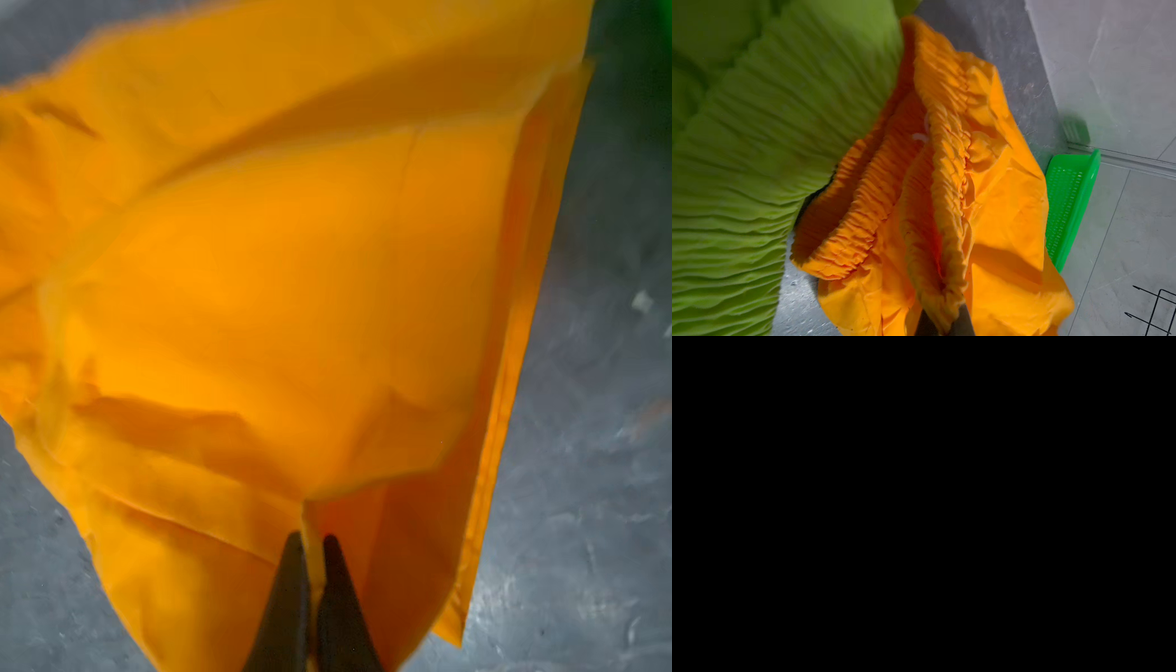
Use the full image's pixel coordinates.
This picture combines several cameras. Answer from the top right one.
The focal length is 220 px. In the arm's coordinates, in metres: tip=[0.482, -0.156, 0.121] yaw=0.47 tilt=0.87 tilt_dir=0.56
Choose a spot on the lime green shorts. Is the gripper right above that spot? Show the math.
Lime green shorts: at (720, 168)
Spot straight below the gripper: (873, 255)
Gap right in the image ≈ -0.047 m
Gap up in the image ≈ 0.062 m
Image right, in the arm's axes = (cos(yaw), sin(yaw)) = (cos(0.47), sin(0.47)) = (0.892, 0.453)
Image up, in the arm's axes = (-sin(yaw), cos(yaw)) = (-0.453, 0.892)
Move = gap right * image right + gap up * image up = -0.047 * (0.892, 0.453) + 0.062 * (-0.453, 0.892) = (-0.070, 0.034) m
Goal = tip + move = (0.482, -0.156) + (-0.070, 0.034) = (0.412, -0.122) m
Distance to move = sqrt((-0.070)^2 + 0.034^2) = 0.078 m
Lined up (within 0.02 m)? 0.078 >= 0.02, so no
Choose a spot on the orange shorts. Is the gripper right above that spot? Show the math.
Orange shorts: at (997, 218)
Spot straight below the gripper: (873, 255)
Gap right in the image ≈ 0.162 m
Gap up in the image ≈ -0.050 m (measured in the arm's xy plane; from this camera angle, the point appears above the landing spot)
Image right, in the arm's axes = (cos(yaw), sin(yaw)) = (cos(0.47), sin(0.47)) = (0.892, 0.453)
Image up, in the arm's axes = (-sin(yaw), cos(yaw)) = (-0.453, 0.892)
Move = gap right * image right + gap up * image up = 0.162 * (0.892, 0.453) + (-0.050) * (-0.453, 0.892) = (0.167, 0.029) m
Goal = tip + move = (0.482, -0.156) + (0.167, 0.029) = (0.649, -0.127) m
Distance to move = sqrt(0.167^2 + 0.029^2) = 0.169 m
Lined up (within 0.02 m)? 0.169 >= 0.02, so no
